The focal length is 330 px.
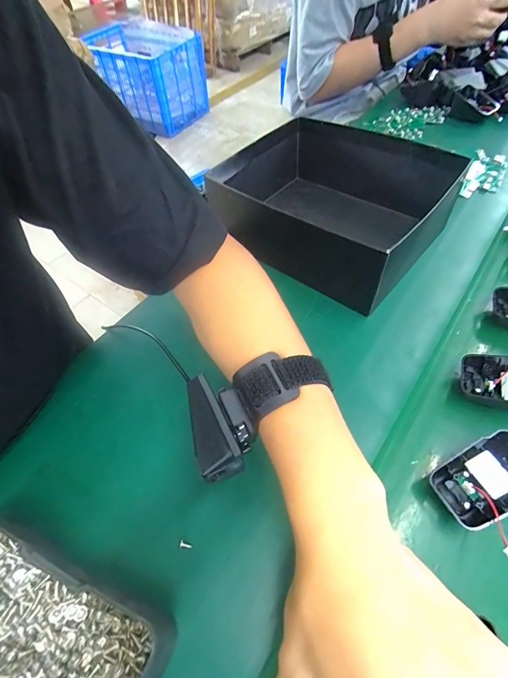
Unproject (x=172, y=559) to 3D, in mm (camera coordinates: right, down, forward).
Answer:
(-59, 159, 237)

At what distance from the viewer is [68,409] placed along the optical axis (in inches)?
12.26

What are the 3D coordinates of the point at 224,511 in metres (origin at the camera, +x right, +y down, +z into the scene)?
(-0.023, 0.132, 0.251)

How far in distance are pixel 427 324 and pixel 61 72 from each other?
1.135ft

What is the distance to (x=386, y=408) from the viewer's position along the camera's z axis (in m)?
0.296

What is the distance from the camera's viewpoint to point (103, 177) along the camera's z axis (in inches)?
7.95

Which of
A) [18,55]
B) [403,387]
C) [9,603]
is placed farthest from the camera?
[403,387]

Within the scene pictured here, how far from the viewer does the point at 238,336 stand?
8.52 inches

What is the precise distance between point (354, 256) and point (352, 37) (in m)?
0.651

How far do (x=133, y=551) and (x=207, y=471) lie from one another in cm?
10.2

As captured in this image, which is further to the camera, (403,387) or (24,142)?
(403,387)

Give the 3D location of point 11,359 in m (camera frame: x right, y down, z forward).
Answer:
(-0.184, 0.016, 0.249)

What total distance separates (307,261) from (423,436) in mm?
198

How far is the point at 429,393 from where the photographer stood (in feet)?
0.994

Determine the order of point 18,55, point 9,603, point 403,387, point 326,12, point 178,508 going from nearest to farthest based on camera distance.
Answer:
point 18,55, point 9,603, point 178,508, point 403,387, point 326,12

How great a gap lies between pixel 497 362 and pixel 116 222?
13.11 inches

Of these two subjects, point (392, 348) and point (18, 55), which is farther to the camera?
point (392, 348)

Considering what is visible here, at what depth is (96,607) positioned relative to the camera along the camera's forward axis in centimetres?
19.7

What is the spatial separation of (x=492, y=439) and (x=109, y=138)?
0.333 m

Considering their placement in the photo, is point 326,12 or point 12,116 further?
point 326,12

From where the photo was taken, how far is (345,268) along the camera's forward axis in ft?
1.039

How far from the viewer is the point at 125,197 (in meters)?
0.212

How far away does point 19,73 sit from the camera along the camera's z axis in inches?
6.50
